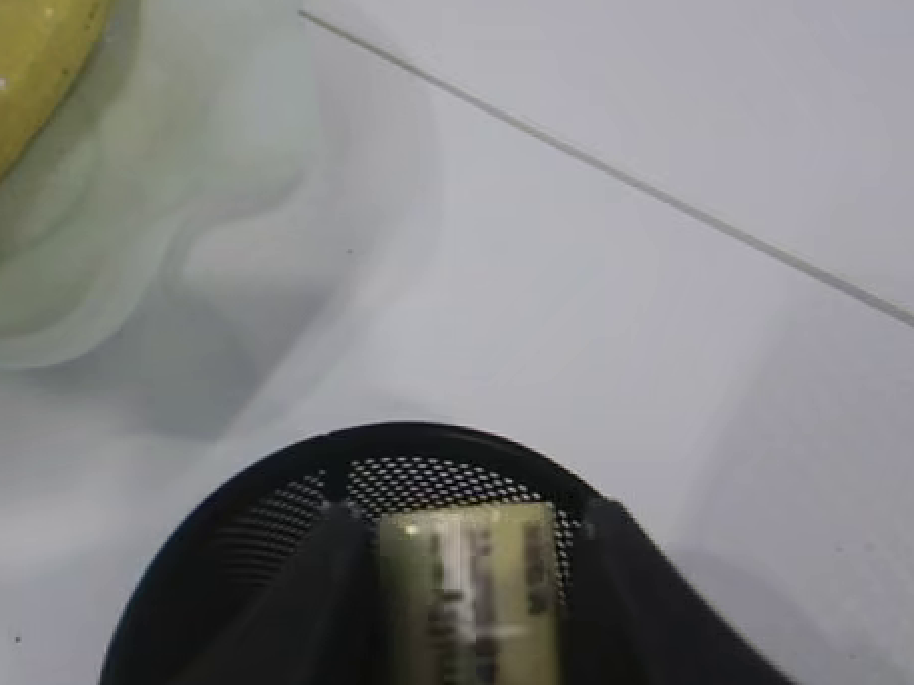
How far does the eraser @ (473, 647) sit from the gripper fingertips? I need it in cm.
1.6 cm.

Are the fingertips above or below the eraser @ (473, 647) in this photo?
Above.

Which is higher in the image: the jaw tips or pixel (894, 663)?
The jaw tips.

